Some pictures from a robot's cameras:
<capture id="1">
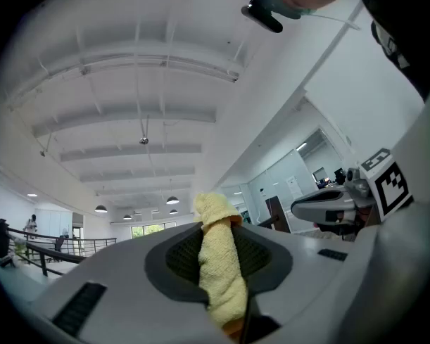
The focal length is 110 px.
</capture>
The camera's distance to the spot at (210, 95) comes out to 2.19 metres.
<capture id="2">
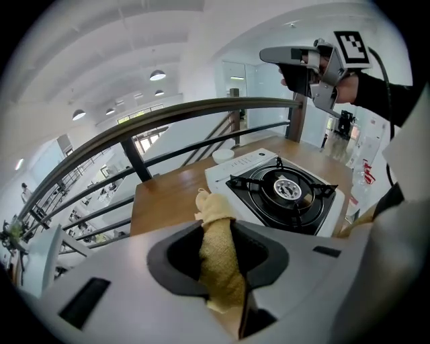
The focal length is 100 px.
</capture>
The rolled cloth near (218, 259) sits 0.07 metres from the camera.
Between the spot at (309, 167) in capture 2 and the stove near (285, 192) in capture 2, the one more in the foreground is the stove near (285, 192) in capture 2.
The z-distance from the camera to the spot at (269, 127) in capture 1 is 1.37 metres.
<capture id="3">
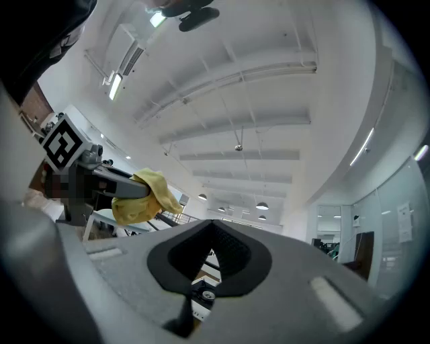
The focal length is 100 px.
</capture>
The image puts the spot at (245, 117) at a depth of 2.35 metres.
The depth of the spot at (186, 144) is 3.70 metres.
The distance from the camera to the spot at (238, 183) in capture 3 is 4.66 metres.
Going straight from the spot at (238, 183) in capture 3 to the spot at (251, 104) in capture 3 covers 3.43 metres.
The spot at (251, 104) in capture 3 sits 2.05 metres from the camera.
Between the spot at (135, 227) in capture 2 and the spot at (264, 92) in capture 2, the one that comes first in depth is the spot at (135, 227) in capture 2.
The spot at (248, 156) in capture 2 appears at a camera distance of 0.34 metres.
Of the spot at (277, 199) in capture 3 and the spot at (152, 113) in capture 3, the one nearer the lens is the spot at (152, 113) in capture 3.
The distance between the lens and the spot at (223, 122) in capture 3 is 2.64 metres.
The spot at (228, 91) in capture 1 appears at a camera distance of 2.12 metres.
